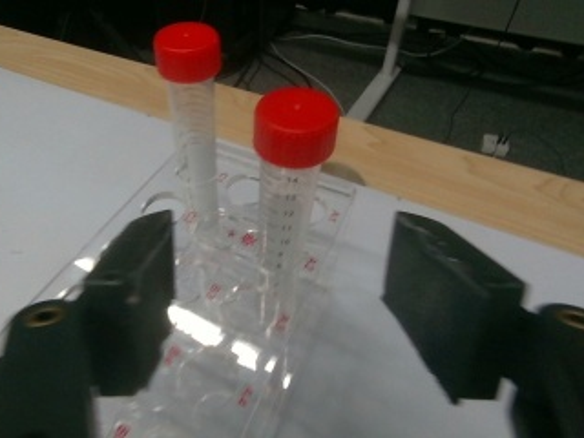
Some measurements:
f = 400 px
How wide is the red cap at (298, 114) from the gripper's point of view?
0.8 inches
